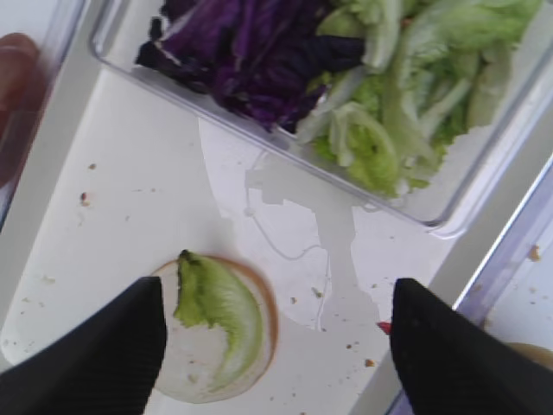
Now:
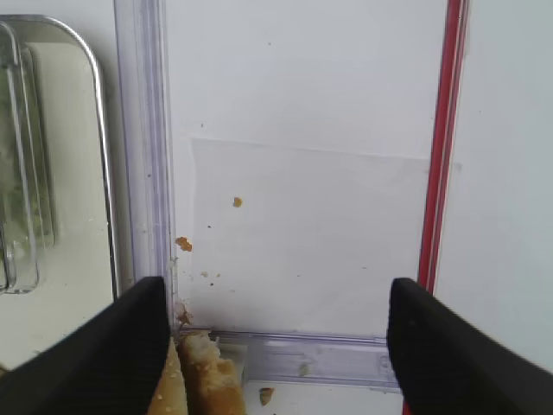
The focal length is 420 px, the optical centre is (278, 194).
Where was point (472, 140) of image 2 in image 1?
out of view
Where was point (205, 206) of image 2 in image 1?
out of view
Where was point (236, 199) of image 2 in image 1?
out of view
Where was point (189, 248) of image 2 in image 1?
[535, 259]
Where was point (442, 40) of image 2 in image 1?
out of view
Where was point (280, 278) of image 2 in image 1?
out of view
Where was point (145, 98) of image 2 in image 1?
out of view
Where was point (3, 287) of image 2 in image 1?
[431, 223]
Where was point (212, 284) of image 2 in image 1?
[533, 302]
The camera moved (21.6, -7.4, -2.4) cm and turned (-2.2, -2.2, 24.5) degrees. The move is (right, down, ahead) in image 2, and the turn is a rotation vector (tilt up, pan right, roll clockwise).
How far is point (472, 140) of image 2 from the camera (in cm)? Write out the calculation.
Same point in image 1: out of view, so can't triangulate
Depth: about 24.1 cm
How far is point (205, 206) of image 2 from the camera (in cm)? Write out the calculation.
Same point in image 1: out of view, so can't triangulate
Depth: about 25.8 cm
